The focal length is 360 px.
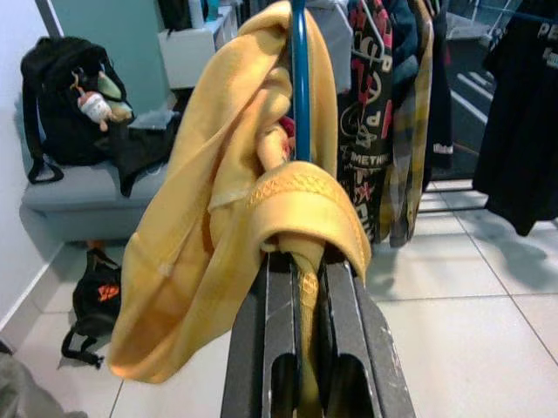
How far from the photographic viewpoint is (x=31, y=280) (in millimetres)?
1102

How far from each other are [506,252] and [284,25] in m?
1.362

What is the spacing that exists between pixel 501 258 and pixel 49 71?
152.7 cm

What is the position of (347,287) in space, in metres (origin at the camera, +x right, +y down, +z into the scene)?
(0.014, 0.017, 0.077)

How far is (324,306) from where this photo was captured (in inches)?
2.94

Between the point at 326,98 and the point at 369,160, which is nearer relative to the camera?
the point at 326,98

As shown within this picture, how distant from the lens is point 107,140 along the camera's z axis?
1062 millimetres

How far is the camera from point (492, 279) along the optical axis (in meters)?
1.141

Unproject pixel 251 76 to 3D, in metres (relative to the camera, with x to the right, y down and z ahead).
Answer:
(-0.013, -0.056, 0.149)

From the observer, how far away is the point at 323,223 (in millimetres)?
82

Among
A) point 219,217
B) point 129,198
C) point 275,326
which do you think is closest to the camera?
point 275,326

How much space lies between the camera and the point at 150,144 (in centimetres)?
106.1

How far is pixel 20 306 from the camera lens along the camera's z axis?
104.6 centimetres

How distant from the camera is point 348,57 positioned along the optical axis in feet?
2.680

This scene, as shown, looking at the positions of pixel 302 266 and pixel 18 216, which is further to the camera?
pixel 18 216

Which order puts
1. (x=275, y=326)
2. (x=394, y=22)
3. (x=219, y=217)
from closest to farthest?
(x=275, y=326)
(x=219, y=217)
(x=394, y=22)

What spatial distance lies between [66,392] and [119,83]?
92.1 cm

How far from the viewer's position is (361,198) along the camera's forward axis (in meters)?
0.982

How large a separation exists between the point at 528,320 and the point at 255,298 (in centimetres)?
123.1

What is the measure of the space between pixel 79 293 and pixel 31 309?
6.88 inches

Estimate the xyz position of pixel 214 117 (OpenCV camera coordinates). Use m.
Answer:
(-0.028, -0.037, 0.147)
